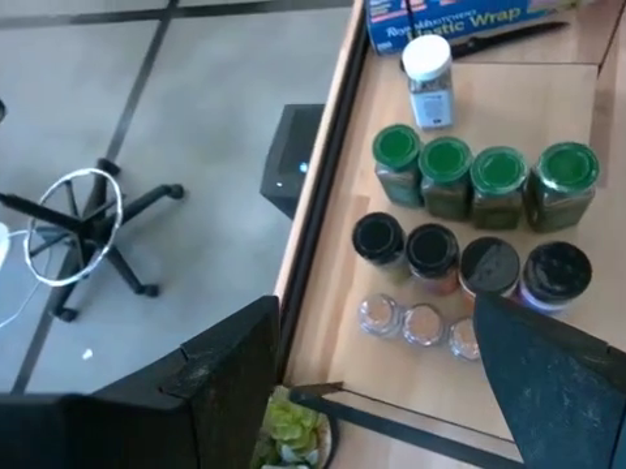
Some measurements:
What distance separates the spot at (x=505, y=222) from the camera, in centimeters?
39.4 centimeters

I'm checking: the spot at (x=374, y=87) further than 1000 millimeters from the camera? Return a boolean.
False

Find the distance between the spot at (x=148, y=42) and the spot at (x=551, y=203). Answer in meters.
2.259 meters

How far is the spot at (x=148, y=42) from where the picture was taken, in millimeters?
2131 millimeters

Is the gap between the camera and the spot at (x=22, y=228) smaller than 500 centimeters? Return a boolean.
True

